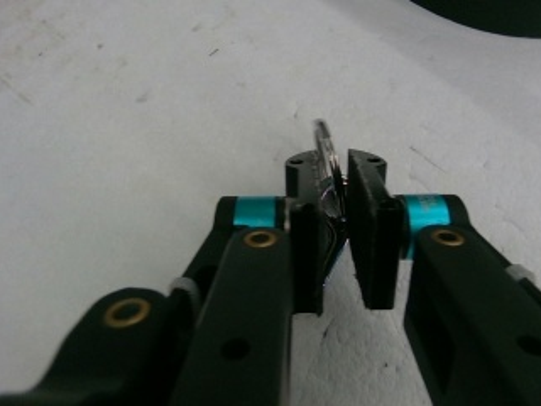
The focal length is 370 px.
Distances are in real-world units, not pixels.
<question>Straight-line distance, pixel column 44, row 107 to pixel column 347, row 146?</question>
<answer>109 millimetres</answer>
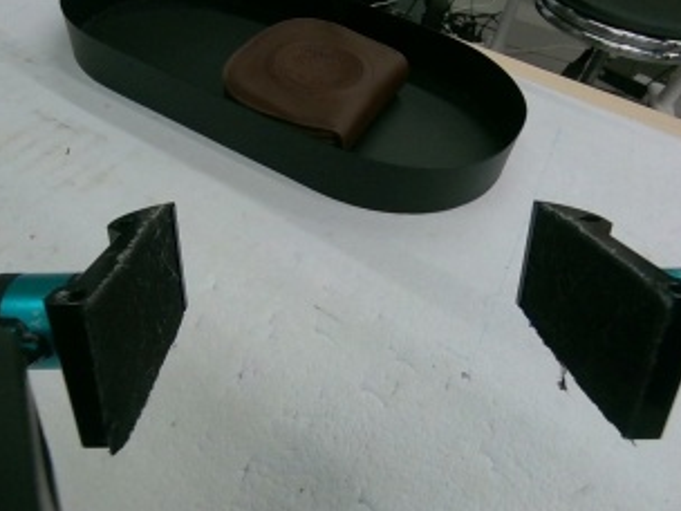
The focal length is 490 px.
<question>Straight-line distance, pixel column 473, row 397 to pixel column 464, row 496?</question>
<answer>36 millimetres</answer>
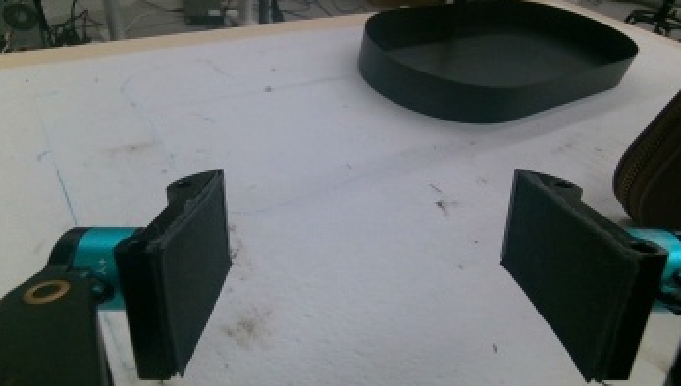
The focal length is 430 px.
<question>Straight-line distance, pixel column 42, row 385 to pixel column 456, row 126?</question>
<answer>294 millimetres</answer>
